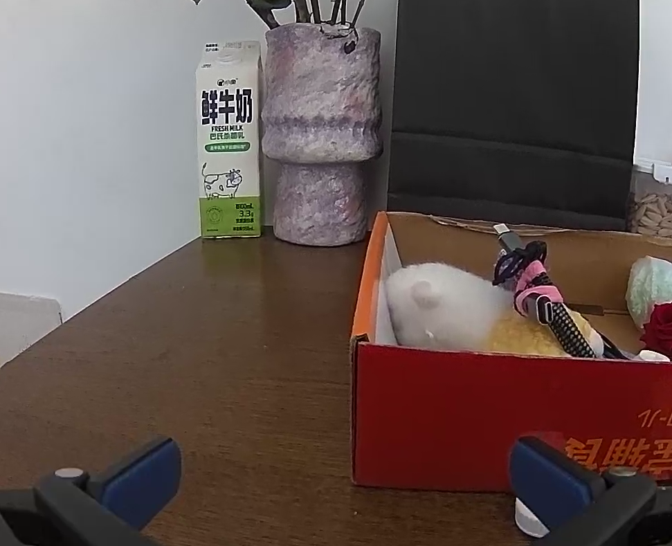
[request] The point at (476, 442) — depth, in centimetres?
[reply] Around 19.2 cm.
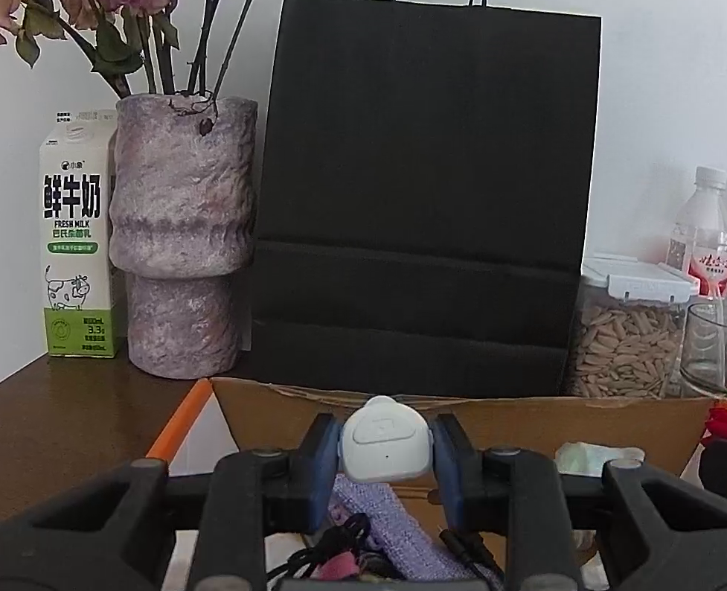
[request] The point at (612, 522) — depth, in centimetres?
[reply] Around 8.2 cm.
